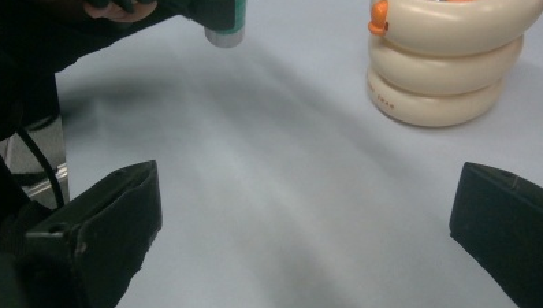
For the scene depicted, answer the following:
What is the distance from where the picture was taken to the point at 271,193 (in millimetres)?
230

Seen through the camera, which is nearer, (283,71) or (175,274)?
(175,274)

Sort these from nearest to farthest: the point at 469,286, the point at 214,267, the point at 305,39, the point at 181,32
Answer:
1. the point at 469,286
2. the point at 214,267
3. the point at 305,39
4. the point at 181,32

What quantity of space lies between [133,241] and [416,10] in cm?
19.3

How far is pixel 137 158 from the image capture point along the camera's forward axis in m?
0.285

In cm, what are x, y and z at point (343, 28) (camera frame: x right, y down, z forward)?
(8.8, -15.2, 35.9)

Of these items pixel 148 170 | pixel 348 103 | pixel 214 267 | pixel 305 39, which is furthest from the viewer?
pixel 305 39

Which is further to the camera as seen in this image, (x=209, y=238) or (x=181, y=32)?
(x=181, y=32)

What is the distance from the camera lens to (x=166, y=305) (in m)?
0.192

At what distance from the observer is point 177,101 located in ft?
1.080

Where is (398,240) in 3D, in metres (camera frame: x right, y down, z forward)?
(0.081, 0.055, 0.189)

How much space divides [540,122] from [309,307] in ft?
0.723

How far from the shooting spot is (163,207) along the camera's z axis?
24.2cm

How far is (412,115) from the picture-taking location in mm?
229

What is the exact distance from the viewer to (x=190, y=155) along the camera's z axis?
0.898ft

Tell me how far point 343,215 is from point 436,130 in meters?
0.107

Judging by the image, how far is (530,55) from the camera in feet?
0.880

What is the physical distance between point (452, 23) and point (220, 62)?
0.257 m

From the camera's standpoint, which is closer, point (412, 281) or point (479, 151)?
point (412, 281)

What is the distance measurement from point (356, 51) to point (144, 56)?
28.1 cm

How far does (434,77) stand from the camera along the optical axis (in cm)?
19.8

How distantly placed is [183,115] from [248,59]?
10.6 cm

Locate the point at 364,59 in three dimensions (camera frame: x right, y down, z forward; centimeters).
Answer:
(9.8, -10.0, 31.2)
